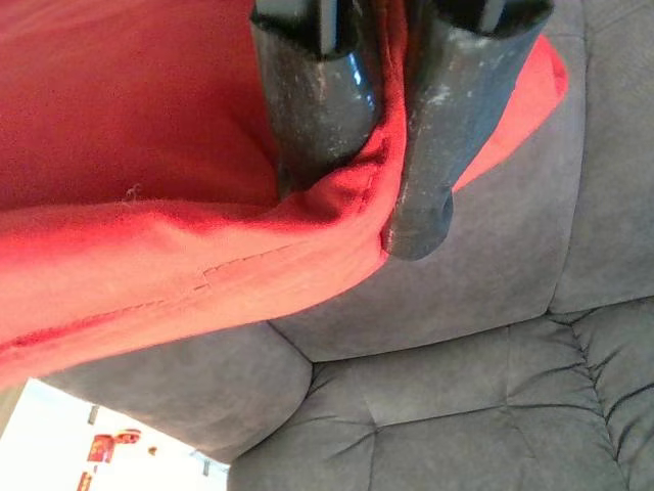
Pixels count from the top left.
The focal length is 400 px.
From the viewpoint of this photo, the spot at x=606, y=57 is 402 millimetres away.
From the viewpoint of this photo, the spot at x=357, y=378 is 784 millimetres away.
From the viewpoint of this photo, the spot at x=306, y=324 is 672 millimetres away.
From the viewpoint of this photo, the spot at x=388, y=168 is 60 millimetres away.
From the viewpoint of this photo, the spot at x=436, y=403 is 735 millimetres away.
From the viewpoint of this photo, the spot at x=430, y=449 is 711 millimetres away.
